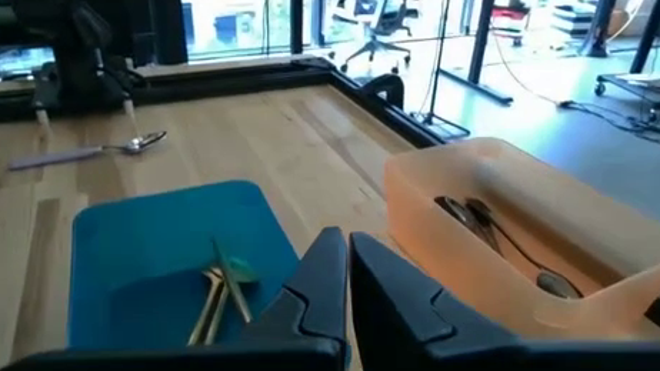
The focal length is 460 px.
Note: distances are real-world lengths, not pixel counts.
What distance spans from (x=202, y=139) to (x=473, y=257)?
1.216 ft

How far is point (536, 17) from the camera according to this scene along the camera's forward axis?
481.6 centimetres

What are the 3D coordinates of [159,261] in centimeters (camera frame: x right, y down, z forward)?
(-12.7, 5.6, 33.8)

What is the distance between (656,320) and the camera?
335 mm

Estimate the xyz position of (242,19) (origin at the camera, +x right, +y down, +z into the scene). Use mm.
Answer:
(-654, -1234, 3352)

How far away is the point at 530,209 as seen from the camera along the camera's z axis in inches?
16.28

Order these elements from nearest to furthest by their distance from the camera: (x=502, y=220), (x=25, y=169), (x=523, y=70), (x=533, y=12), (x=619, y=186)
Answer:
(x=502, y=220), (x=25, y=169), (x=619, y=186), (x=523, y=70), (x=533, y=12)

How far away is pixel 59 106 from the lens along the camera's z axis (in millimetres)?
593

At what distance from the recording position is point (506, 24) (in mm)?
4518

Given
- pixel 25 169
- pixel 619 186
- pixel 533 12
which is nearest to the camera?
pixel 25 169

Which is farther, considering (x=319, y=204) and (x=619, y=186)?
(x=619, y=186)

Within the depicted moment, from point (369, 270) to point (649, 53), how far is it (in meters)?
4.34

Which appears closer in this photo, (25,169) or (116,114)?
(25,169)

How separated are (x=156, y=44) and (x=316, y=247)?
341.5cm

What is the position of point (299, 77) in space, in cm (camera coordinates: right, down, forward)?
(-5.1, -17.5, 74.1)

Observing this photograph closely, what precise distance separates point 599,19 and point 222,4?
131.33 inches

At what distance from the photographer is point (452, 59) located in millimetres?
3731

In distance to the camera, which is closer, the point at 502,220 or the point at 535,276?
the point at 535,276

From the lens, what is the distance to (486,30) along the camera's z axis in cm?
330.0

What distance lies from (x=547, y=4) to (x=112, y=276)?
5.54m

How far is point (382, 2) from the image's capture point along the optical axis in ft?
11.06

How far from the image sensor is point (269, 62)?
2.607 feet

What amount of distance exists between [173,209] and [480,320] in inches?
11.60
